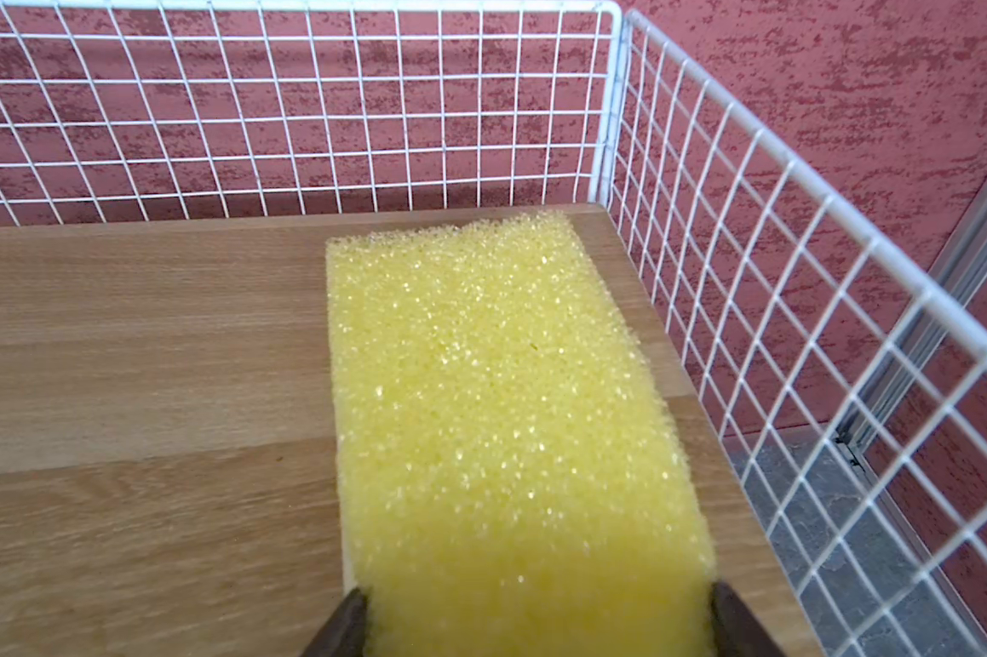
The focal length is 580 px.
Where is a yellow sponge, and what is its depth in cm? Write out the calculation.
Pixel: (493, 419)
Endpoints: (340, 521), (696, 493)
Span in pixels = sqrt((696 - 340)**2 + (521 - 493)**2) = 357 px
Physical span ~ 6.2 cm
Distance = focal length * physical span / span in pixels = 580 * 6.2 / 357 = 10.1 cm
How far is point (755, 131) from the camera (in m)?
0.130
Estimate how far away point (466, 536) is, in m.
0.095
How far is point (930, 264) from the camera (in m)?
0.576
